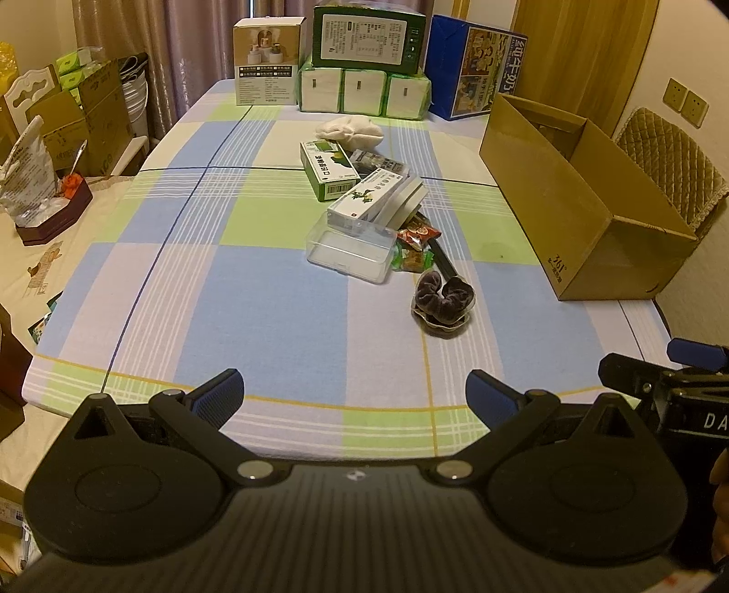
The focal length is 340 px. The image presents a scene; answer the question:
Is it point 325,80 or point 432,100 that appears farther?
point 432,100

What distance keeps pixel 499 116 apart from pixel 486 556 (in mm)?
571

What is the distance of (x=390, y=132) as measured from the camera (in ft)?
1.88

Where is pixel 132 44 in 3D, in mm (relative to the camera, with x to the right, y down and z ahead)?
(-1121, -1224, 1080)

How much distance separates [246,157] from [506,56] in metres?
0.62

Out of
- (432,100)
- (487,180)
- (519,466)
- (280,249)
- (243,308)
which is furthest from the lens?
(432,100)

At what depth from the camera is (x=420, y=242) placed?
0.37 metres

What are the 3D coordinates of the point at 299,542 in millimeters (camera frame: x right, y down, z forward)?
(-9, 39, 42)

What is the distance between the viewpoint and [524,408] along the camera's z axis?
0.08 m

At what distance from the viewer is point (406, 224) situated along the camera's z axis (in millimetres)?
383

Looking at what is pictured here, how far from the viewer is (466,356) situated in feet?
0.98

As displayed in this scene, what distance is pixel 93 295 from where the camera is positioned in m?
0.30

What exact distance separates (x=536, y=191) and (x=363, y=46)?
1.316ft

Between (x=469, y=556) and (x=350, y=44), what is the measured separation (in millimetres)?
668

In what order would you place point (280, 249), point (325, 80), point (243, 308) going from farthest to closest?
1. point (325, 80)
2. point (280, 249)
3. point (243, 308)

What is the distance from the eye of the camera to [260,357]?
0.922 ft

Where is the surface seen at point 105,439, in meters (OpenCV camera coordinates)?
(-0.058, 0.035, 0.057)

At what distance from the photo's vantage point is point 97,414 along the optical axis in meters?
0.07

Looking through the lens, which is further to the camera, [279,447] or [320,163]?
[320,163]

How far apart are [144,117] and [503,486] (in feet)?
5.88

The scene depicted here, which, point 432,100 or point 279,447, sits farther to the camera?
point 432,100

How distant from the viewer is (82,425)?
0.06 meters

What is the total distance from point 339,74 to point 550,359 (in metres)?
0.57
